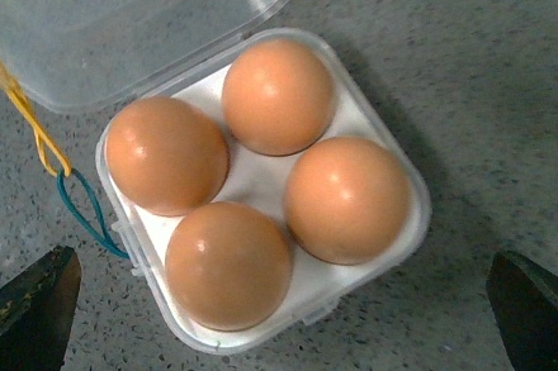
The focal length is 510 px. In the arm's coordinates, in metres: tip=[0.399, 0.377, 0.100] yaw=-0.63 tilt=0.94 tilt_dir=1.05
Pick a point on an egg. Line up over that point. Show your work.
Egg: pixel (228, 257)
Going straight down, the gripper lands at: (285, 300)
Gap right in the image ≈ -0.015 m
Gap up in the image ≈ 0.010 m
Image right, in the arm's axes = (cos(yaw), sin(yaw)) = (cos(-0.63), sin(-0.63)) = (0.808, -0.589)
Image up, in the arm's axes = (-sin(yaw), cos(yaw)) = (0.589, 0.808)
Move = gap right × image right + gap up × image up = -0.015 × (0.808, -0.589) + 0.010 × (0.589, 0.808) = (-0.006, 0.017) m
New position = tip + move = (0.399, 0.377) + (-0.006, 0.017) = (0.393, 0.394) m
Distance to move = √((-0.006)² + 0.017²) = 0.018 m
Lined up to begin with (within 0.02 m)? 0.018 < 0.02, so yes
